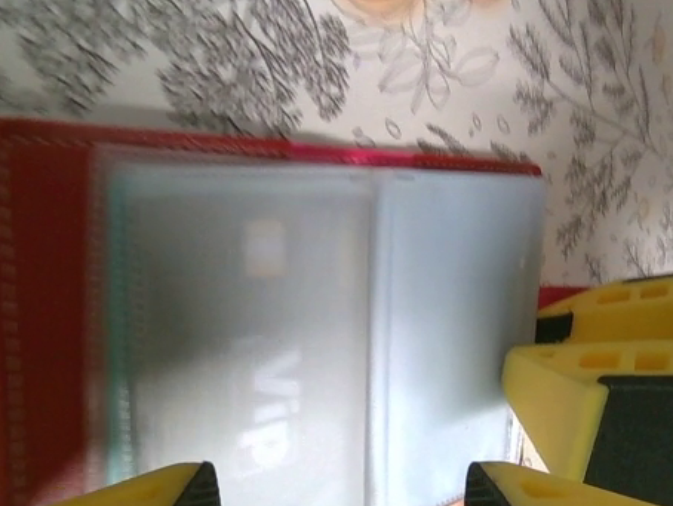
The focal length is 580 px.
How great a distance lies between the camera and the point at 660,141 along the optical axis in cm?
25.2

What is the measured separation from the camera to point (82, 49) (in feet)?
0.331

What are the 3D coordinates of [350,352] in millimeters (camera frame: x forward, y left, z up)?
(136, -3, -24)

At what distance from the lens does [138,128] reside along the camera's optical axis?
0.355ft

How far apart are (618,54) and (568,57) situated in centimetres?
3.6

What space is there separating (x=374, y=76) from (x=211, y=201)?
5.8 centimetres

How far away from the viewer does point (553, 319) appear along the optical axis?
0.183 metres

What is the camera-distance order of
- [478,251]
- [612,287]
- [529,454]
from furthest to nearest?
1. [529,454]
2. [612,287]
3. [478,251]

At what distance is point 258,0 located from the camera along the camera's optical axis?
0.122 meters

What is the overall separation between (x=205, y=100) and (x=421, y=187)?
59mm

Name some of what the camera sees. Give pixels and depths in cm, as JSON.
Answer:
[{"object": "pale card printed VIP", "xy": [245, 367], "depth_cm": 11.8}]

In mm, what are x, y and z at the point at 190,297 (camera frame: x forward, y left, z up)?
(110, 28, -9)

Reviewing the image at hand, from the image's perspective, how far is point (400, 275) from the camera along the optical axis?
0.145 m

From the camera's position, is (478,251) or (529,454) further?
(529,454)

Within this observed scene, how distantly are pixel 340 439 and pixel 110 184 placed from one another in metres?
0.078

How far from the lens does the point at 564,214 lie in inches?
8.15

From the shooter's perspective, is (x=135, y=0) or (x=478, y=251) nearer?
(x=135, y=0)

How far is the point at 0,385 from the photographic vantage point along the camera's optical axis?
0.095 metres
